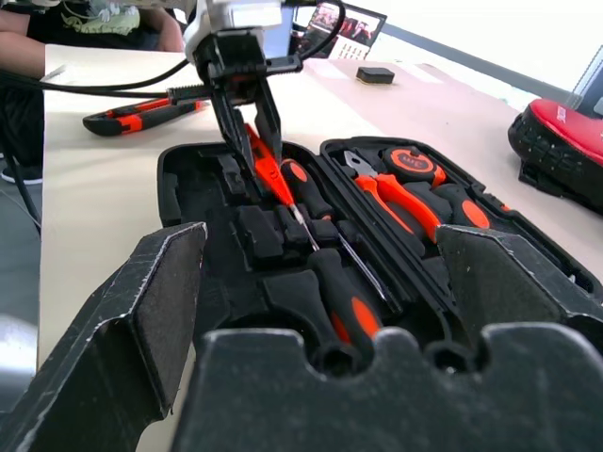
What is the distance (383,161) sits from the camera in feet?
1.236

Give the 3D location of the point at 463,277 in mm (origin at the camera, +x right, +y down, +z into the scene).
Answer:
(40, 13, 88)

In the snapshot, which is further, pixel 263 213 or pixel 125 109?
pixel 125 109

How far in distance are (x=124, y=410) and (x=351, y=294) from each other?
177mm

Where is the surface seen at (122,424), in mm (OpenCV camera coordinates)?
(-29, 33, 61)

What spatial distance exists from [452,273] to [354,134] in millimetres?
411

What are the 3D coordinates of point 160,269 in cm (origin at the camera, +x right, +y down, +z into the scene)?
(-2.5, 0.8, 6.8)

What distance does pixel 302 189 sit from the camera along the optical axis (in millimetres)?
309

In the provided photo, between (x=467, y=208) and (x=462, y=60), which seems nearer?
(x=467, y=208)

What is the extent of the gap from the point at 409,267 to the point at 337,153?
17.3cm

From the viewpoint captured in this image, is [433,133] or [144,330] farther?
[433,133]

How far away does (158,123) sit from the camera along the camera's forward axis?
40.6cm

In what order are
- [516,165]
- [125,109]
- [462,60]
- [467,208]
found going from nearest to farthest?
1. [467,208]
2. [125,109]
3. [516,165]
4. [462,60]

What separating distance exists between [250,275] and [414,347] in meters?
0.195

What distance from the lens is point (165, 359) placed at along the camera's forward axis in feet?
0.222

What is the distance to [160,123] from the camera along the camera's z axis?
1.337ft

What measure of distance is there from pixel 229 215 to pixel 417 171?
0.626 ft

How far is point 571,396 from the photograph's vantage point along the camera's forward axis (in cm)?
4.4

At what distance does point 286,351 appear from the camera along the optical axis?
52mm

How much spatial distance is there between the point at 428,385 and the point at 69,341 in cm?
5.2

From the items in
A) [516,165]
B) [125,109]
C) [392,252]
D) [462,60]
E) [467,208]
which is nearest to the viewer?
[392,252]

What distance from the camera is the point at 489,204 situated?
0.329m

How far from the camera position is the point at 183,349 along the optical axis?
0.079 m
